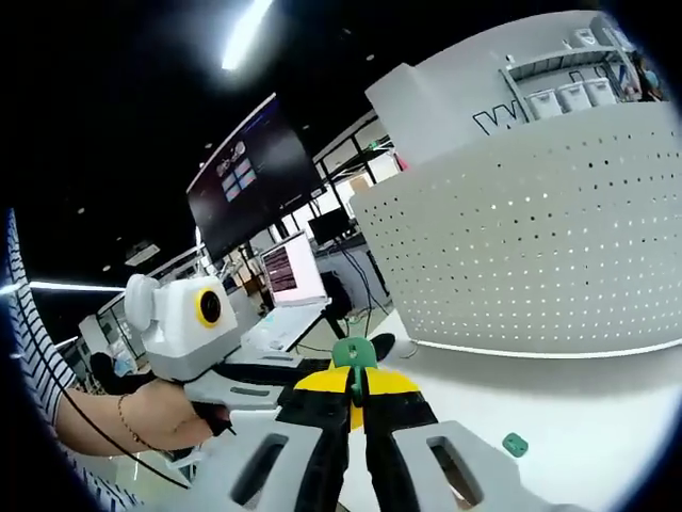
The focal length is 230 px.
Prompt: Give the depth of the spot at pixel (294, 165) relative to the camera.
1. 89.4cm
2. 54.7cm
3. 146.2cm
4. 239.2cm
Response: 2

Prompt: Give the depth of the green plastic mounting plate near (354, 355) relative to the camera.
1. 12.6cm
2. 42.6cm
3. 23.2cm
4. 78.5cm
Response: 1

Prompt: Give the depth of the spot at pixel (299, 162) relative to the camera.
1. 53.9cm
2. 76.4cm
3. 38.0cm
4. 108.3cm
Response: 1

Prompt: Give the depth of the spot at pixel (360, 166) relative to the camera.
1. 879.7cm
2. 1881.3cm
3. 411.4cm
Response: 3

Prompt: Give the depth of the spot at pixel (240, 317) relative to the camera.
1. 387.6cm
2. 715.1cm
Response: 1

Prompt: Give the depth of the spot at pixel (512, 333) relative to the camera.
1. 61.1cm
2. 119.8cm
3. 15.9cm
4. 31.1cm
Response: 4

